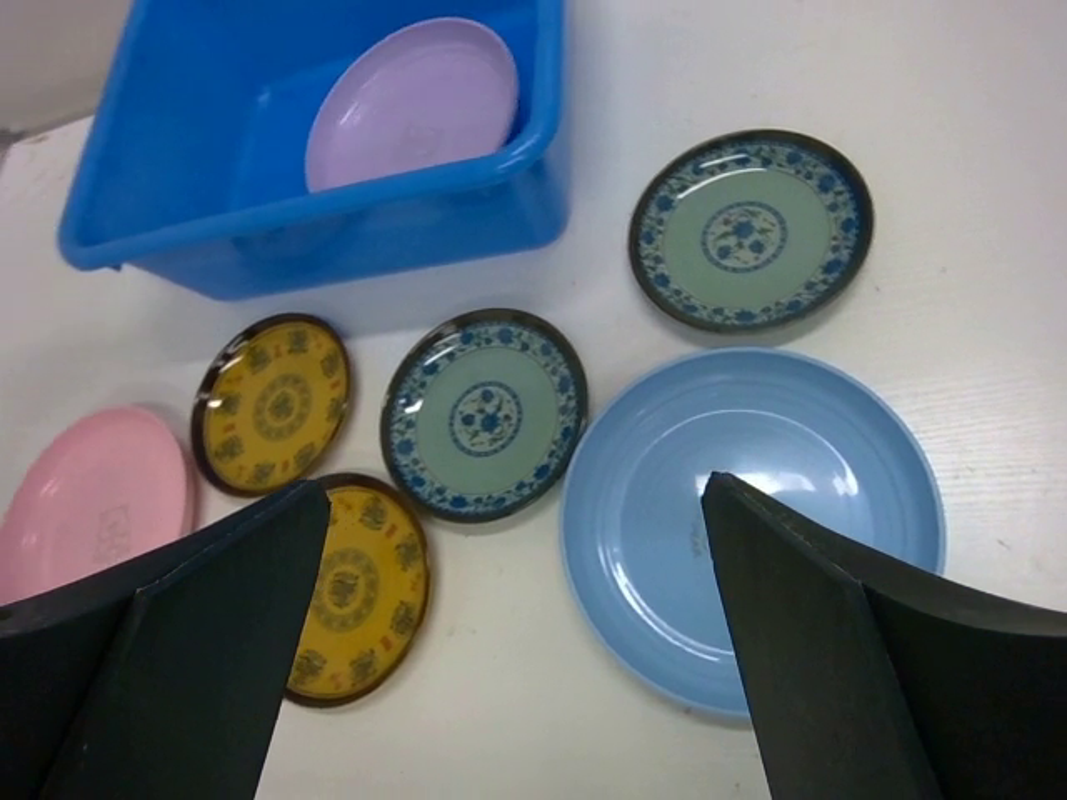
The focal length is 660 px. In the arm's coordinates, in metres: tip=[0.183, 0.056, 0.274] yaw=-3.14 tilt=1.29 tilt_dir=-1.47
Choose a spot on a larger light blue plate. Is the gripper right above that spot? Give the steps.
Larger light blue plate: at (772, 417)
Spot straight below the gripper: (687, 607)
Offset right in the image ~ 0.062 m
Offset up in the image ~ 0.109 m
Image right, in the arm's axes = (cos(yaw), sin(yaw)) = (cos(-3.14), sin(-3.14)) = (-1.000, -0.002)
Image up, in the arm's axes = (-sin(yaw), cos(yaw)) = (0.002, -1.000)
Move = offset right * image right + offset up * image up = 0.062 * (-1.000, -0.002) + 0.109 * (0.002, -1.000) = (-0.062, -0.109) m
New position = tip + move = (0.183, 0.056) + (-0.062, -0.109) = (0.121, -0.053) m
Length of the move = sqrt((-0.062)**2 + (-0.109)**2) = 0.125 m
Lined up (within 0.02 m)? 0.125 >= 0.02, so no
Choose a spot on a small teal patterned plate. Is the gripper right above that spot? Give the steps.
Small teal patterned plate: at (754, 225)
Spot straight below the gripper: (687, 607)
Offset right in the image ~ 0.070 m
Offset up in the image ~ 0.247 m
Image right, in the arm's axes = (cos(yaw), sin(yaw)) = (cos(-3.14), sin(-3.14)) = (-1.000, -0.002)
Image up, in the arm's axes = (-sin(yaw), cos(yaw)) = (0.002, -1.000)
Move = offset right * image right + offset up * image up = 0.070 * (-1.000, -0.002) + 0.247 * (0.002, -1.000) = (-0.070, -0.247) m
New position = tip + move = (0.183, 0.056) + (-0.070, -0.247) = (0.113, -0.191) m
Length of the move = sqrt((-0.070)**2 + (-0.247)**2) = 0.257 m
Lined up (within 0.02 m)? 0.257 >= 0.02, so no
